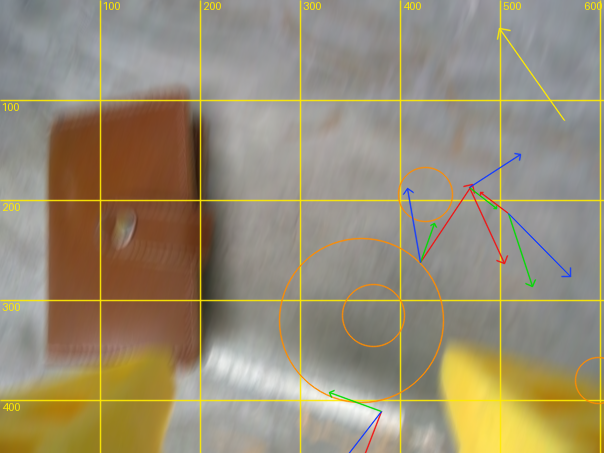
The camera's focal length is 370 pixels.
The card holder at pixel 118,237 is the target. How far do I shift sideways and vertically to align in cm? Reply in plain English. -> 7.2 cm left and 0.8 cm up, then it's aligned.
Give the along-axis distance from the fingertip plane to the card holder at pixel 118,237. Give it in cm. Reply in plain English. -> I'd say 5.7 cm.
